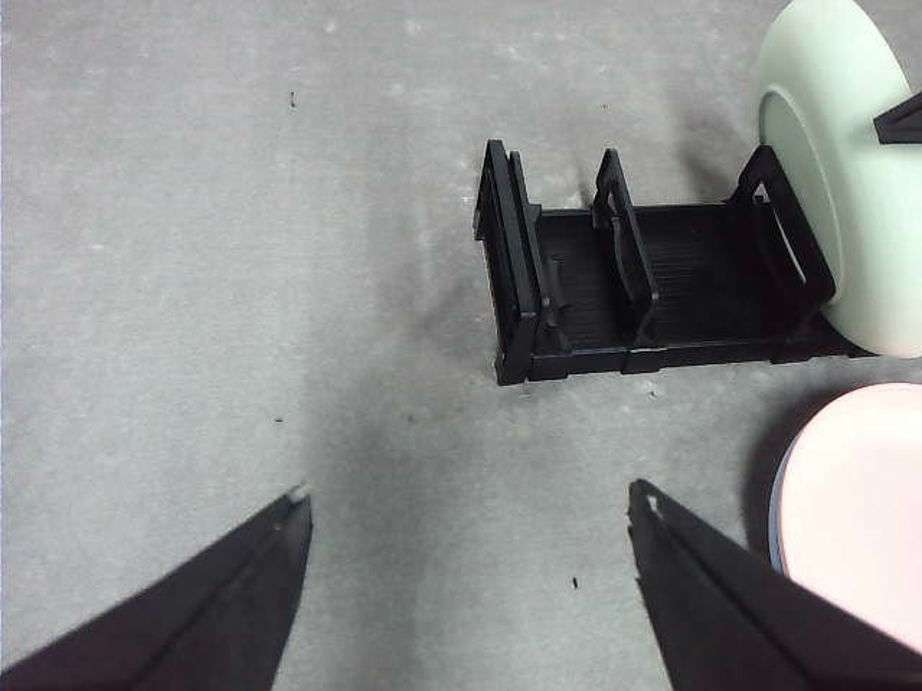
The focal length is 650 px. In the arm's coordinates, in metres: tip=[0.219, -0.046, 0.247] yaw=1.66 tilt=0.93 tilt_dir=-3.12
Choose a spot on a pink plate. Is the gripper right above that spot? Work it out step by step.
Pink plate: pixel (863, 504)
Spot straight below the gripper: (436, 663)
Error right in the picture: about 0.234 m
Error up in the picture: about 0.080 m
Picture right, in the arm's axes = (cos(yaw), sin(yaw)) = (cos(1.66), sin(1.66)) = (-0.089, 0.996)
Picture up, in the arm's axes = (-sin(yaw), cos(yaw)) = (-0.996, -0.089)
Move = error right * picture right + error up * picture up = 0.234 * (-0.089, 0.996) + 0.080 * (-0.996, -0.089) = (-0.101, 0.226) m
New position = tip + move = (0.219, -0.046) + (-0.101, 0.226) = (0.118, 0.180) m
Distance to move = sqrt((-0.101)^2 + 0.226^2) = 0.248 m
Lined up (within 0.02 m)? 0.248 >= 0.02, so no
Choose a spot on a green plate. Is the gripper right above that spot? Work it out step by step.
Green plate: pixel (852, 189)
Spot straight below the gripper: (436, 663)
Error right in the picture: about 0.176 m
Error up in the picture: about 0.177 m
Picture right, in the arm's axes = (cos(yaw), sin(yaw)) = (cos(1.66), sin(1.66)) = (-0.089, 0.996)
Picture up, in the arm's axes = (-sin(yaw), cos(yaw)) = (-0.996, -0.089)
Move = error right * picture right + error up * picture up = 0.176 * (-0.089, 0.996) + 0.177 * (-0.996, -0.089) = (-0.192, 0.160) m
New position = tip + move = (0.219, -0.046) + (-0.192, 0.160) = (0.027, 0.114) m
Distance to move = sqrt((-0.192)^2 + 0.160^2) = 0.250 m
Lined up (within 0.02 m)? 0.250 >= 0.02, so no
